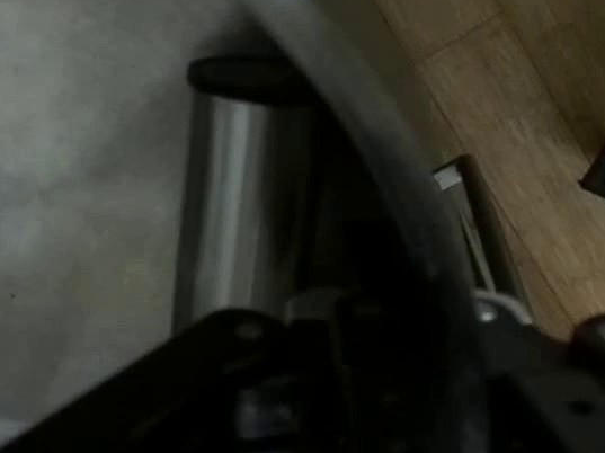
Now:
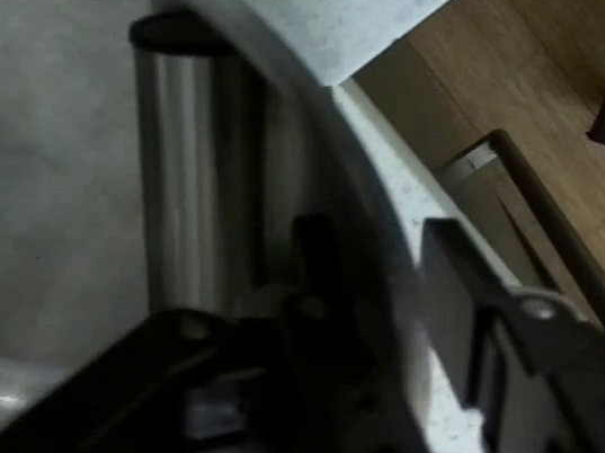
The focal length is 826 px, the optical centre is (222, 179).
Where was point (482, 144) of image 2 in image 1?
[450, 166]
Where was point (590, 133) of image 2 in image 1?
[583, 182]
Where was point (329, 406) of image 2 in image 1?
on the gripper
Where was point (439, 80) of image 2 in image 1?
[443, 111]
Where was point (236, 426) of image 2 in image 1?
on the gripper
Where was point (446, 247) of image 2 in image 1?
on the gripper
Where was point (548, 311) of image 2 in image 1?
on the gripper
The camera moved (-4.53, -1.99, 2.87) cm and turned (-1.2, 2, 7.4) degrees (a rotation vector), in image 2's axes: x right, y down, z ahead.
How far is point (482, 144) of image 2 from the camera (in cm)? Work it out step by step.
In image 1: (450, 166)
Lens distortion: small
Corrected for the turn = (450, 166) rotated by (1.2, -2, -7.4) degrees = (415, 122)
Parallax in x = 415 - 482 = -67 px
Pixels from centre = 415 - 222 = 193 px
Depth = (focal length * move right - pixels from centre * move ahead) / parallax = (826 * (-4.53) - 193 * 2.87) / (-67) = (-3741.78 - 553.91) / (-67) = -4295.69 / (-67) = 64.1 cm
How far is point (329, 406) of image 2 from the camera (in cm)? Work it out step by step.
In image 1: it moves with the camera, so can't triangulate
Estimated depth: about 9.6 cm
